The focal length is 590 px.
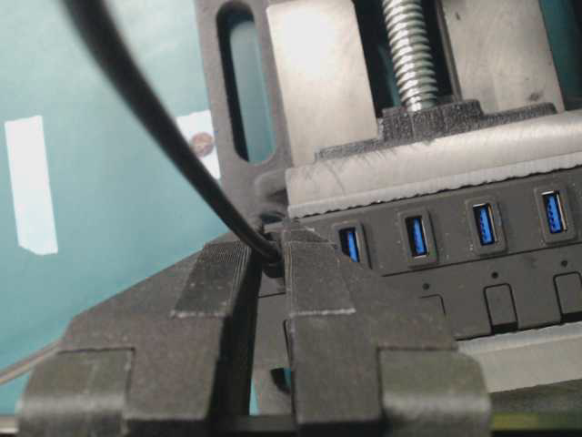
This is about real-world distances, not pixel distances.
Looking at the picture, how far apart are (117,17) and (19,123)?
0.07 m

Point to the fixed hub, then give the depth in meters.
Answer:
(473, 250), 0.180 meters

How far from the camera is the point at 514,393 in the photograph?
0.17m

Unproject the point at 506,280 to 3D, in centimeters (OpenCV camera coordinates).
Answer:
(6.6, 1.6, 17.9)

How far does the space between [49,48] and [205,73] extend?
0.08 metres

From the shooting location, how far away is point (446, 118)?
0.19 metres

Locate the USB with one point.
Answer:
[271, 253]

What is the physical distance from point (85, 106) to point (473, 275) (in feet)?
0.60

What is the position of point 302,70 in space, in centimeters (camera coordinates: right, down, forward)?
(0.6, -5.8, 22.1)

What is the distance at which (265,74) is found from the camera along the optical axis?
24.6 centimetres

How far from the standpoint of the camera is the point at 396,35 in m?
0.20

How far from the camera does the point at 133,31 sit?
26.4 cm

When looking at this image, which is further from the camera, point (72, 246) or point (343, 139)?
point (72, 246)

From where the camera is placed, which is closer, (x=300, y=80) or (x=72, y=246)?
(x=300, y=80)

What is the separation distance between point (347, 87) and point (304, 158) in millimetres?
31

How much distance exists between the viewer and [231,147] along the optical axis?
0.24m

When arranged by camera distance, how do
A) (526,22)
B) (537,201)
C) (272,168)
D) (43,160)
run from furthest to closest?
(43,160), (272,168), (526,22), (537,201)

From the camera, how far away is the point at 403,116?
0.20 meters

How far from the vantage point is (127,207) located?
0.26m
